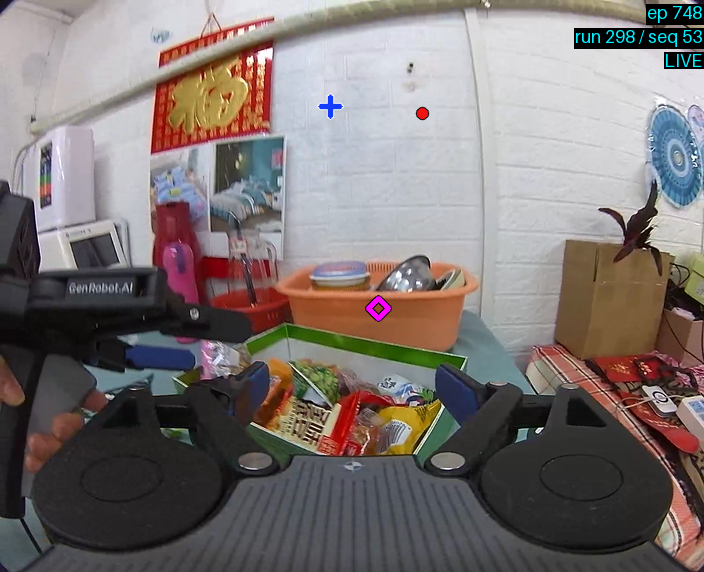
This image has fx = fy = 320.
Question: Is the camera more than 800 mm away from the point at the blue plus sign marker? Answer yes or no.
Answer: No.

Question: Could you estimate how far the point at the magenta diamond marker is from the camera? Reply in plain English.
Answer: I'd say 463 mm.

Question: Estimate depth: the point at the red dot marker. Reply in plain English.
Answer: Close to 621 mm.

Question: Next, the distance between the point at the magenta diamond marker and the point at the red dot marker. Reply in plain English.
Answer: Looks like 444 mm.

